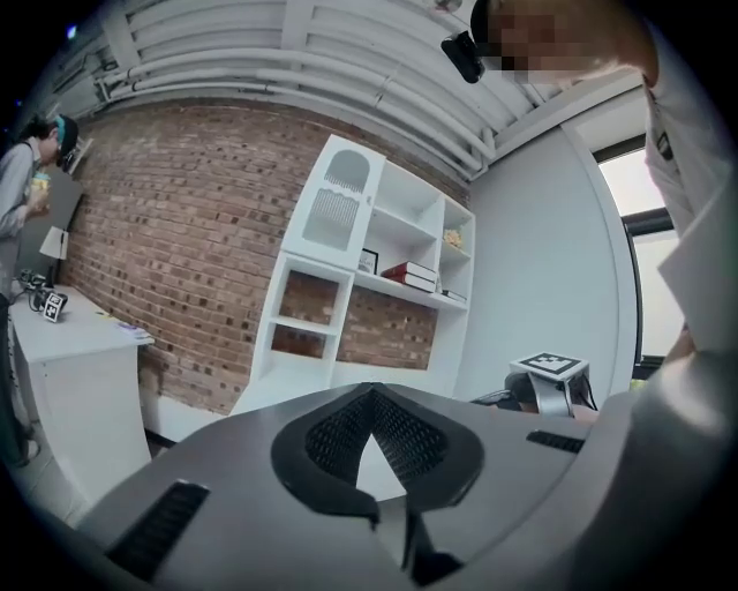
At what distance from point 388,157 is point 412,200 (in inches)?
20.71

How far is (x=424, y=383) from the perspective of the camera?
1035mm

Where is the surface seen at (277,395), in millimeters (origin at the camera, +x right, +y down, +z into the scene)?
(-313, 334, 503)

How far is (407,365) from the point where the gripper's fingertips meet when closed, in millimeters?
1123

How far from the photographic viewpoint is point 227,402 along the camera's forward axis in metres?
0.70

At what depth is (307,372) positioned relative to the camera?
2.521 ft

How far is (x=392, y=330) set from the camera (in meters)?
1.09

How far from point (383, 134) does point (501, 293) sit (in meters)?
1.61

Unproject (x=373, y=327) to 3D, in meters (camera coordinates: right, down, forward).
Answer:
(0.018, 0.185, 1.045)

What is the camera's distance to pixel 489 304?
1167 millimetres

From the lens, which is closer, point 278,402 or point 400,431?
point 400,431

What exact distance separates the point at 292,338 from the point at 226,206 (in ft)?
2.77

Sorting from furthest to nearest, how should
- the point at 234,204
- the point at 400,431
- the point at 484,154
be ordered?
the point at 484,154 > the point at 234,204 > the point at 400,431

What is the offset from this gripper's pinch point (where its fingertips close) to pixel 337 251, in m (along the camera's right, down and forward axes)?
(-0.135, -0.230, 0.546)

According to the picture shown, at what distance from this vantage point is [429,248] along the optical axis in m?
0.91

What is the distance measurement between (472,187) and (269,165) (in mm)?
1852

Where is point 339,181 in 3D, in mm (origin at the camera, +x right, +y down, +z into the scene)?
(-133, -501, 674)

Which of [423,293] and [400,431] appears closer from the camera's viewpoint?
[400,431]

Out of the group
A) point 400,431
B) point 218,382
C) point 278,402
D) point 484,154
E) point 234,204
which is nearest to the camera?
point 400,431

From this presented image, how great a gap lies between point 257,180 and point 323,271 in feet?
2.51

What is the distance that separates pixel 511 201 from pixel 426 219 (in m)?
0.87

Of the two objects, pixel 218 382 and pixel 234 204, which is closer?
pixel 218 382

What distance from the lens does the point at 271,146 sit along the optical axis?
0.85m

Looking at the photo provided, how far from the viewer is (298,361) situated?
0.79m

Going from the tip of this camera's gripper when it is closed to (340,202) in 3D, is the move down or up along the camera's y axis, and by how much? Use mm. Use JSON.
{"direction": "up", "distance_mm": 448}

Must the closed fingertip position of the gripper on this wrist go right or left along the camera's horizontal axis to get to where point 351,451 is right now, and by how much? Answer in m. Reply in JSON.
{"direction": "left", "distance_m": 0.019}

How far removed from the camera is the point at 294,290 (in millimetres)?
884
